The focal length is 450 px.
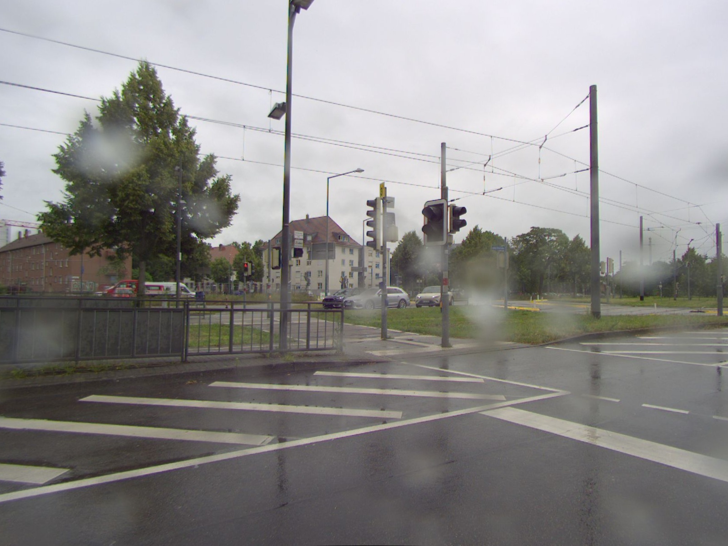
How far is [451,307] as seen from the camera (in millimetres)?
23650

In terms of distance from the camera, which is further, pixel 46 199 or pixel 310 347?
pixel 46 199

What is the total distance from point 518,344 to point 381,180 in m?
5.37

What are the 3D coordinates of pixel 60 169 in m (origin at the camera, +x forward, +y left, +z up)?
(26.59, 17.78, 5.85)

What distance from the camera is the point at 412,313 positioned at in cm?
2050

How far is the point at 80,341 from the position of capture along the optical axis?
6452mm

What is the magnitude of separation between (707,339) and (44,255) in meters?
95.7

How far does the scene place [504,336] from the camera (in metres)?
11.2

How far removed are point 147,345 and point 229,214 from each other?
81.0 ft

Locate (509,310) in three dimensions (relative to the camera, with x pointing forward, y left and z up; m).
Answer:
(22.27, -7.30, -1.80)

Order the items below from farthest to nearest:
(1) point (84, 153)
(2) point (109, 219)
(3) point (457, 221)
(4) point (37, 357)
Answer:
(2) point (109, 219) > (1) point (84, 153) > (3) point (457, 221) > (4) point (37, 357)

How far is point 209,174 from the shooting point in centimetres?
3040

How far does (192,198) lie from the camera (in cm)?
2891

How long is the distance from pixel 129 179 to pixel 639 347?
2417 cm

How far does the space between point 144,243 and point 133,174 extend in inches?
230

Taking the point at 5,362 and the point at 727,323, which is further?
the point at 727,323

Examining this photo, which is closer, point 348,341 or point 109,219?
point 348,341

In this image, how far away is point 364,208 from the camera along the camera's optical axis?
40.2 ft

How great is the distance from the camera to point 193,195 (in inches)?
1123

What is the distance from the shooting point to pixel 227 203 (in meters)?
29.3

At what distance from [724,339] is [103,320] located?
13.4 metres

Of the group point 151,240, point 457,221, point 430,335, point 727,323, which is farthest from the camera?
point 151,240

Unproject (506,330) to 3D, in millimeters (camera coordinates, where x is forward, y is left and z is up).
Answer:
(11586, -3719, -1425)
